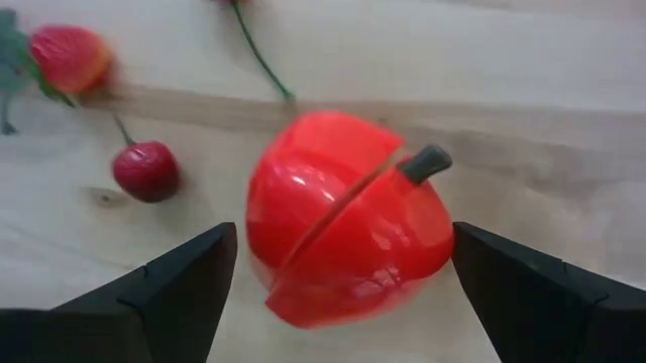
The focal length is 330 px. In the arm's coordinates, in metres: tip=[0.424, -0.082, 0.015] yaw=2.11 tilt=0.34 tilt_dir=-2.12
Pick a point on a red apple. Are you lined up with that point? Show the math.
Red apple: at (348, 218)
Spot straight below the gripper: (353, 235)
Error right in the picture ≈ 0.001 m
Error up in the picture ≈ 0.011 m
Picture right, in the arm's axes = (cos(yaw), sin(yaw)) = (cos(2.11), sin(2.11)) = (-0.513, 0.858)
Picture up, in the arm's axes = (-sin(yaw), cos(yaw)) = (-0.858, -0.513)
Move = error right × picture right + error up × picture up = 0.001 × (-0.513, 0.858) + 0.011 × (-0.858, -0.513) = (-0.010, -0.005) m
New position = tip + move = (0.424, -0.082) + (-0.010, -0.005) = (0.414, -0.087) m
Distance to move = √((-0.010)² + (-0.005)²) = 0.011 m
Lined up (within 0.02 m)? 0.011 < 0.02, so yes
